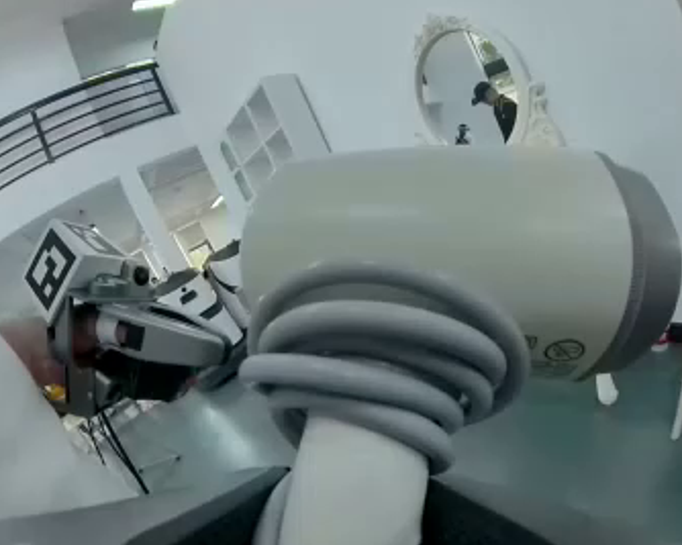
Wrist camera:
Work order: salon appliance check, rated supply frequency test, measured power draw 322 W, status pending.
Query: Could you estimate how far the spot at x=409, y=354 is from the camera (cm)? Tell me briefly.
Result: From the lens, the spot at x=409, y=354 is about 7.3 centimeters away.
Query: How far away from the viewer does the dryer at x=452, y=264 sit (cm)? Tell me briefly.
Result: Seen from the camera, the dryer at x=452, y=264 lies at a depth of 8.1 centimeters.
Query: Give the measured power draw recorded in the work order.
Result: 322 W
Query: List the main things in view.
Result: Hair dryer with coiled cord, mirror, shelf, railing, another gripper device with a marker cube
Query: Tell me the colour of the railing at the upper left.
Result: The railing is black.
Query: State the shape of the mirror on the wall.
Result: Oval
